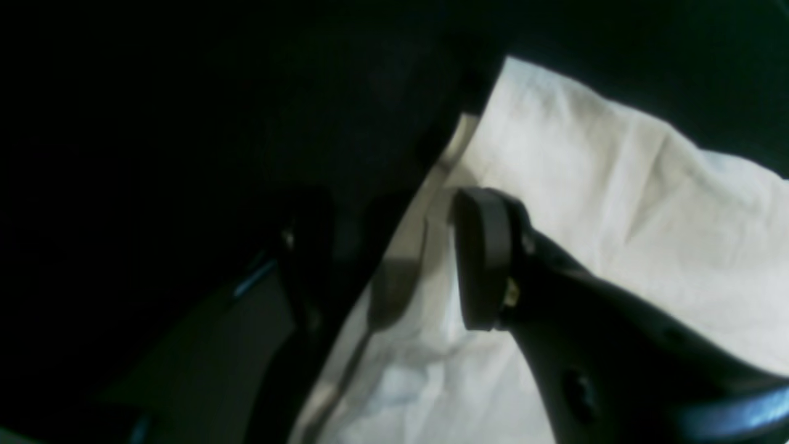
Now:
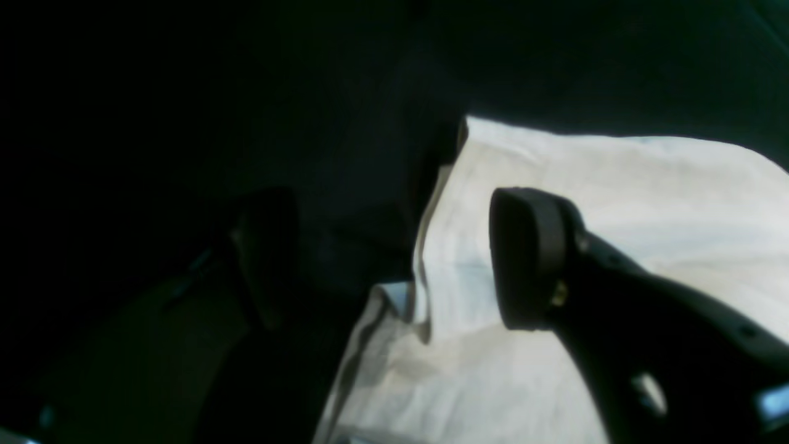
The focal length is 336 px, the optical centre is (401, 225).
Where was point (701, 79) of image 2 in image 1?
[781, 97]
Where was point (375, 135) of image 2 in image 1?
[332, 150]
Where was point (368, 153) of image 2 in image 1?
[320, 176]
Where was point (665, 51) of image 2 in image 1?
[743, 56]
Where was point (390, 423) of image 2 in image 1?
out of view
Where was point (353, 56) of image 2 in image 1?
[306, 28]
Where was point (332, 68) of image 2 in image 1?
[273, 45]
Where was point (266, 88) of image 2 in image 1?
[170, 69]
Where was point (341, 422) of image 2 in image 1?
out of view
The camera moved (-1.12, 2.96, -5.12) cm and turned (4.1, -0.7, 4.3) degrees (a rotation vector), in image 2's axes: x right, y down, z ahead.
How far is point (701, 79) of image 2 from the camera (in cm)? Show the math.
In image 1: (781, 97)
Lens distortion: too large to triangulate
Depth by eye: about 21.0 cm
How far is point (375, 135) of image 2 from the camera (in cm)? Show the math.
In image 1: (332, 150)
Lens distortion: small
Corrected for the turn = (332, 150) rotated by (-4.1, 0.7, -4.3) degrees = (333, 180)
Shift in y = 180 - 135 = 45 px
Pixels from centre = 180 - 225 = -45 px
Depth = (focal length * move down - pixels from centre * move ahead) / shift = (336 * 2.96 - (-45) * (-5.12)) / 45 = (994.56 - 230.4) / 45 = 764.16 / 45 = 17.0 cm
